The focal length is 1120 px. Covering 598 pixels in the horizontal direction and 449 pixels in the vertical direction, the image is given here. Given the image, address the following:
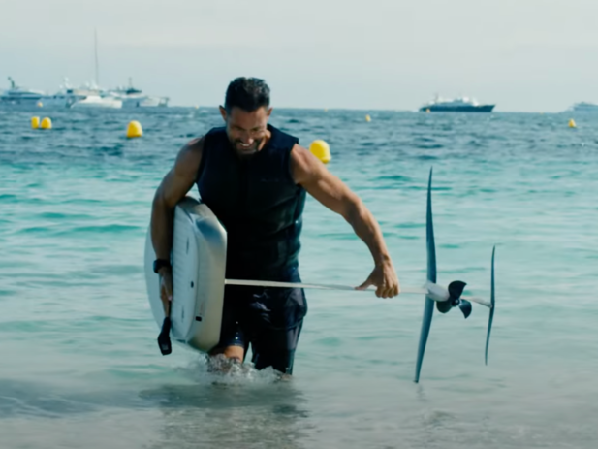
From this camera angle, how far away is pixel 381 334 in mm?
7204

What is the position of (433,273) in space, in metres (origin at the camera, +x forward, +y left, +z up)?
(5.16, -0.62, -0.23)

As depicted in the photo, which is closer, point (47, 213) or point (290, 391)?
point (290, 391)

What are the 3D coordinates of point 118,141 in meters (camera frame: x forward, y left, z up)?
(39.29, 6.32, 2.92)

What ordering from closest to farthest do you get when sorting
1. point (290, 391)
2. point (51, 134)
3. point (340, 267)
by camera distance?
point (290, 391)
point (340, 267)
point (51, 134)

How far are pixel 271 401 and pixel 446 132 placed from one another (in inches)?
1950

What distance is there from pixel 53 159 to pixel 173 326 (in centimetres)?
2355

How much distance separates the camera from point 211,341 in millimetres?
4542

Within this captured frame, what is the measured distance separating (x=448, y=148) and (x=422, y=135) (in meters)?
12.8

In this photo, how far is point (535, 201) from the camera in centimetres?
1752

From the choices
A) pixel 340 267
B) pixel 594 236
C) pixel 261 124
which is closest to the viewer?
pixel 261 124

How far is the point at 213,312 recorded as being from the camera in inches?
176

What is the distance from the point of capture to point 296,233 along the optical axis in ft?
15.6

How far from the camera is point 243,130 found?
4.22m

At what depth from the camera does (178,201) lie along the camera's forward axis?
461 cm

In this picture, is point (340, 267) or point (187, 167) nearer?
point (187, 167)

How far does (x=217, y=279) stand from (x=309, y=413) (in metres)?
1.04

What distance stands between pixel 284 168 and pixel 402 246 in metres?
7.69

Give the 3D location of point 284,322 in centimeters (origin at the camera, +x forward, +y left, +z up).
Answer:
(475, 6, -41)

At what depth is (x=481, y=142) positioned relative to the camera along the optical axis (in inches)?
1660

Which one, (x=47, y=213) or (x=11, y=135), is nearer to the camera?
(x=47, y=213)

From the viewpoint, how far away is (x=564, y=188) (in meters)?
20.1

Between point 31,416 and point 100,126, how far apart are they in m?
54.4
